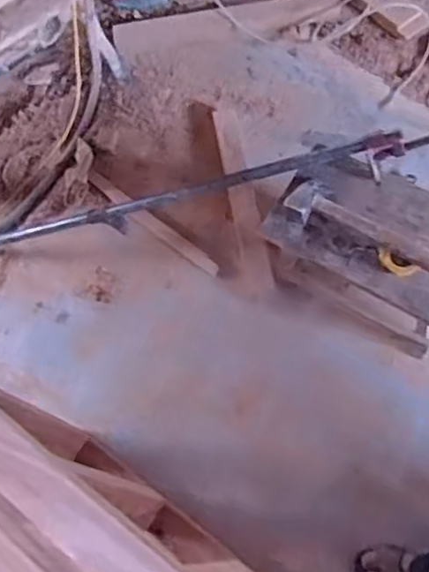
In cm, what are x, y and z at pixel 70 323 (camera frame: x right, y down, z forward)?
(-31.8, 7.2, 146.8)

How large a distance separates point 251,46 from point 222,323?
782mm

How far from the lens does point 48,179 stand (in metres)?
1.581

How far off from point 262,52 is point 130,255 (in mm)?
674

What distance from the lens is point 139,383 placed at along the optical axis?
4.541ft

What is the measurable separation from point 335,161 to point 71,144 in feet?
2.352

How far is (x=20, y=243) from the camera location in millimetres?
1529

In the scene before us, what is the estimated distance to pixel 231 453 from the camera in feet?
4.336

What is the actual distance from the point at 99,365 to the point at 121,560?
0.723 meters

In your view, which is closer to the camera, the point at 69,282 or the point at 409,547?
the point at 409,547

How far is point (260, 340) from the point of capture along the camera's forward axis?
1.391 metres

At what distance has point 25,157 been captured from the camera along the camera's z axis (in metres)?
1.611

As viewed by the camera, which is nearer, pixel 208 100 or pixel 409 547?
pixel 409 547

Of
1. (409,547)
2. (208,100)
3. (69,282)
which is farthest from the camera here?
(208,100)

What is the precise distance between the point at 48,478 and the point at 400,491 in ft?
2.553

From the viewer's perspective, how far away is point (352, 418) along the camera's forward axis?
1.342m

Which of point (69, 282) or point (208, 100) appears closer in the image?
point (69, 282)

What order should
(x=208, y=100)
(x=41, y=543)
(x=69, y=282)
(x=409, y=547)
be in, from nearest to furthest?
(x=41, y=543), (x=409, y=547), (x=69, y=282), (x=208, y=100)

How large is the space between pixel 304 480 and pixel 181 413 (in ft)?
0.895

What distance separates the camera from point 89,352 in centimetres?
143.0

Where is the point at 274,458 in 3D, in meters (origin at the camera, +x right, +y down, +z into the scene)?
(0.121, 0.327, 1.320)

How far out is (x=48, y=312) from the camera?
148.4cm

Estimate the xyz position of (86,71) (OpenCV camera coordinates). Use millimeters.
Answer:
(-344, -585, 1662)
